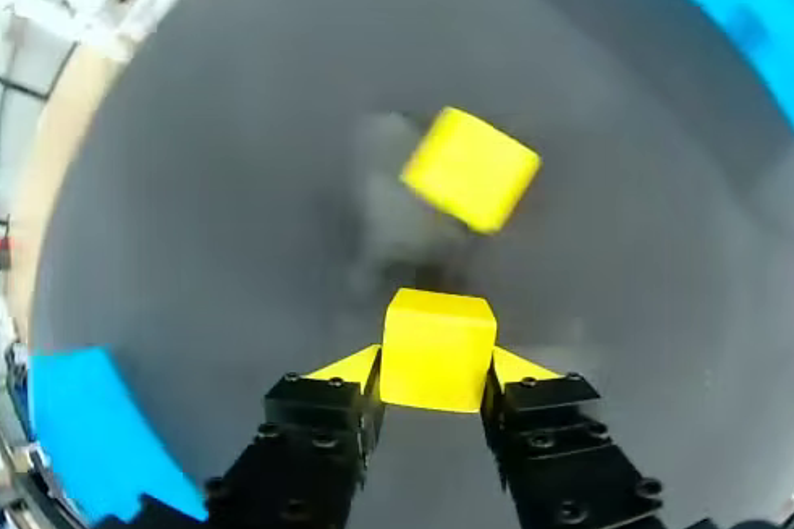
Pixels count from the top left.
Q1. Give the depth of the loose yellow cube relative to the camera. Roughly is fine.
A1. Roughly 0.11 meters.

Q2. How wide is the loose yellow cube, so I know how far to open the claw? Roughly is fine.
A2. Roughly 0.04 meters.

